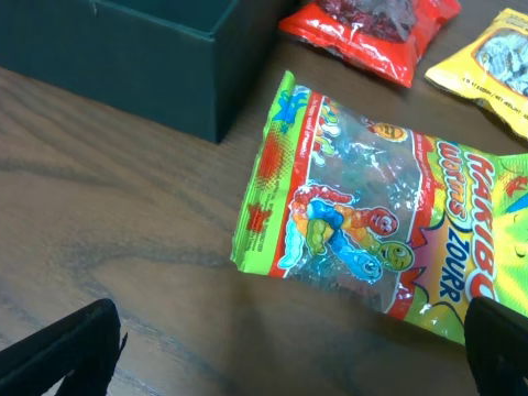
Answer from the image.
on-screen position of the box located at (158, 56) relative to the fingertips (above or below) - Above
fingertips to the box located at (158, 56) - Left by 6.5 cm, up by 6.1 cm, forward by 12.1 cm
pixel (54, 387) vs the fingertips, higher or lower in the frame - Lower
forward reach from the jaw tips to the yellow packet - 22.2 cm
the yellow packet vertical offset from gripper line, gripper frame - Up by 4.6 cm
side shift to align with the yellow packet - Right by 18.7 cm
